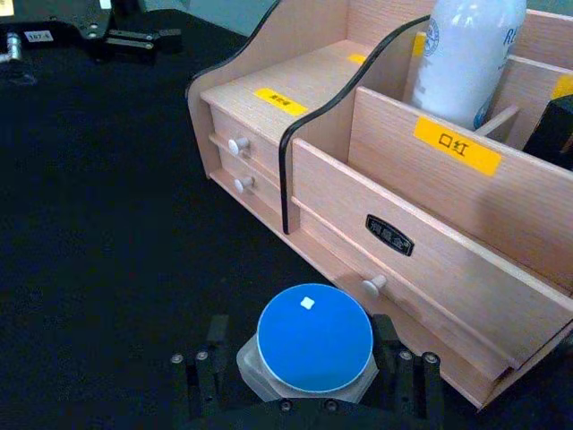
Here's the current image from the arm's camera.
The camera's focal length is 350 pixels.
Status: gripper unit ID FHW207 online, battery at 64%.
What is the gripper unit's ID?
The gripper unit's ID is FHW207.
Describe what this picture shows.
A gripper holds a blue-topped container above a black surface, next to a wooden organizer with small drawers, yellow labels and a white bottle in it.
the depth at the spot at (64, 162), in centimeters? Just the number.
36
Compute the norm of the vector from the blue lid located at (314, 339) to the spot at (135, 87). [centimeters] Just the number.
45
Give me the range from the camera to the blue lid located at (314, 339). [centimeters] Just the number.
16
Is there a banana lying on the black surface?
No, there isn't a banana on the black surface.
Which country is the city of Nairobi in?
Nairobi is in Kenya.
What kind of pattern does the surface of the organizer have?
It has a light wood-grain pattern.
